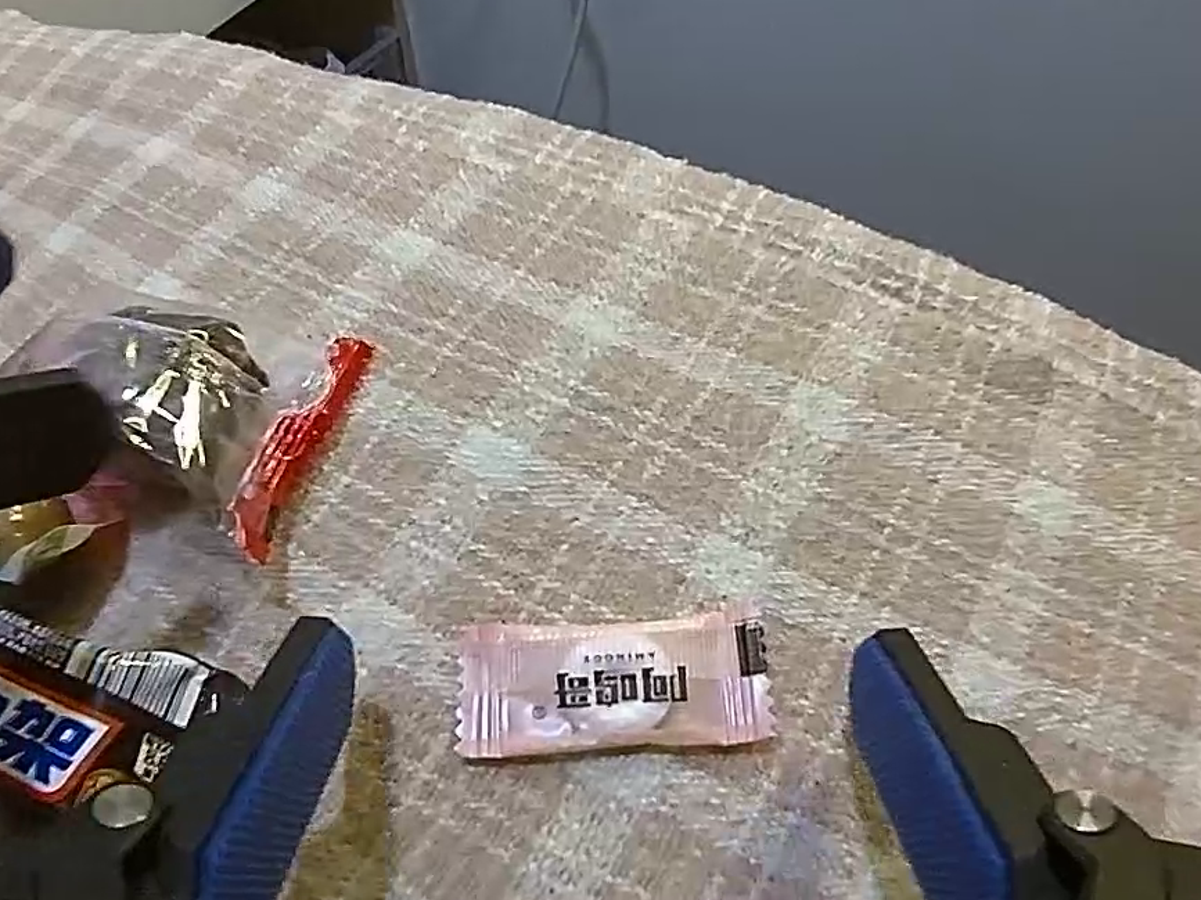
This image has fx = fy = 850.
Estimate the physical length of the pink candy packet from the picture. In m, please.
The true length of the pink candy packet, not its pixel size, is 0.049 meters.
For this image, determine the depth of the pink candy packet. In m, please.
In this image, the depth of the pink candy packet is roughly 0.127 meters.
